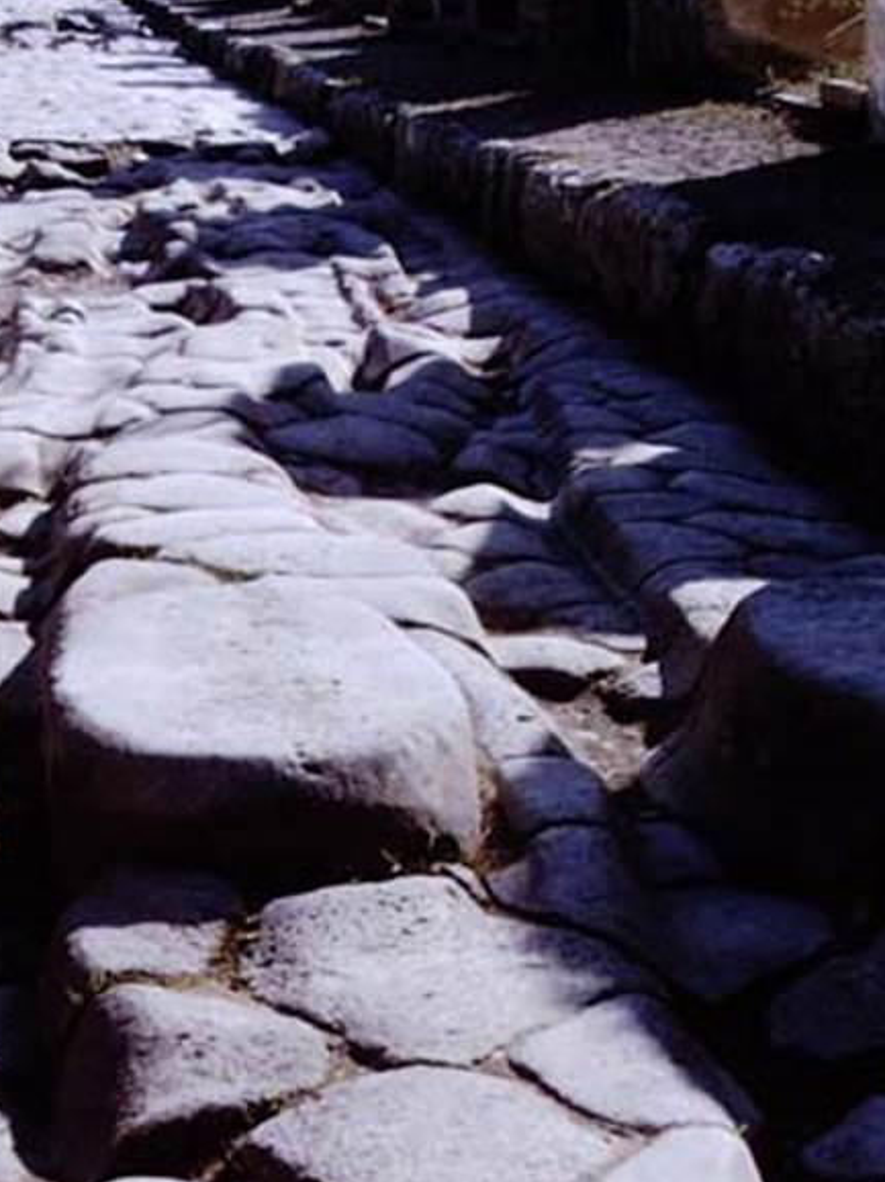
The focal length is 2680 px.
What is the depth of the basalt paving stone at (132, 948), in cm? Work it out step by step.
Edges: (50, 950), (243, 909)
True size: about 23.6 cm
Apparent size = sqrt((243 - 50)^2 + (950 - 909)^2) = 197 px
Depth = focal length * true size / apparent size = 2680 * 23.6 / 197 = 321.1 cm
